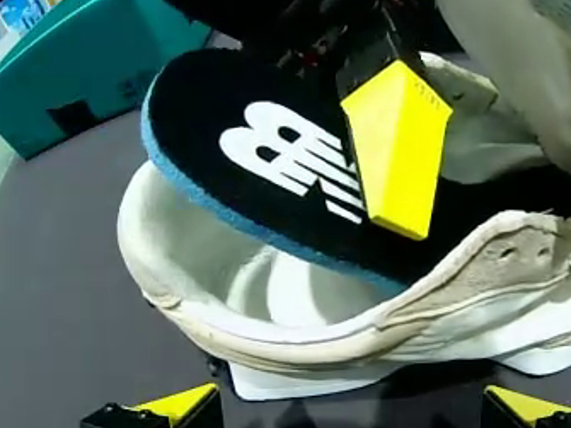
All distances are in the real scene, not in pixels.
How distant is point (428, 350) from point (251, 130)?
82mm

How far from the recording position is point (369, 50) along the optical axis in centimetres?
9.9

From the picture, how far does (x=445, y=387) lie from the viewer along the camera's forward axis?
146mm

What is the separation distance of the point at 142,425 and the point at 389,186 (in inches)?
3.00

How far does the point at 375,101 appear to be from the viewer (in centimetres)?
8.8

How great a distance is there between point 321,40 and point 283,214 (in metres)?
0.088

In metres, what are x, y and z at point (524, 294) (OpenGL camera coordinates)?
(0.069, -0.022, -0.087)

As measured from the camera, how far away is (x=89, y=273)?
10.28 inches

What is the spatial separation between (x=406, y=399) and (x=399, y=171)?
0.125 m

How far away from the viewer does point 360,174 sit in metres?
0.084

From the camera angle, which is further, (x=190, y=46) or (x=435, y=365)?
(x=190, y=46)

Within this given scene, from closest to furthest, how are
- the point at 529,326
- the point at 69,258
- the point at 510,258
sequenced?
1. the point at 510,258
2. the point at 529,326
3. the point at 69,258

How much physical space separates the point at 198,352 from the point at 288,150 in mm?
157

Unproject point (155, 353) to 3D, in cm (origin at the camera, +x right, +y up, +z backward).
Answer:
(-8.5, -8.2, -20.4)

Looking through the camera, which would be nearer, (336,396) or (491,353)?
(491,353)

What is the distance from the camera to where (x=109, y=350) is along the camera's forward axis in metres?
0.216

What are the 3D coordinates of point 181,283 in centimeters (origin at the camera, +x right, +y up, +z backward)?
(-3.3, -2.0, -10.7)

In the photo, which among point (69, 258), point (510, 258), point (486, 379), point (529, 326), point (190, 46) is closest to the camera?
point (510, 258)

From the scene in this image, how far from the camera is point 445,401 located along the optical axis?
5.60 inches

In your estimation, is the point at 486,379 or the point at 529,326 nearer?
the point at 529,326

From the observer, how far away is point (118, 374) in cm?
20.5

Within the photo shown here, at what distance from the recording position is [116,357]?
0.212 meters

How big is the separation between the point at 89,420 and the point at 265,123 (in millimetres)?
78
